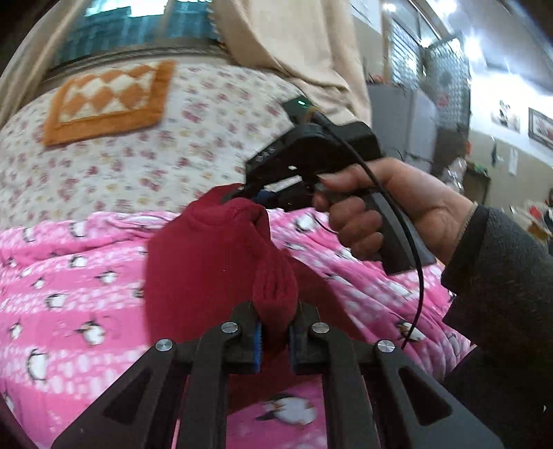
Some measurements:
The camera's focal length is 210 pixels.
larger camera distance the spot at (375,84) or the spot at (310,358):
the spot at (375,84)
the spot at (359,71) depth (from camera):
69.5 centimetres
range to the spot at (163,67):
40.8 centimetres
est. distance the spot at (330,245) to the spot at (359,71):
82.4 centimetres
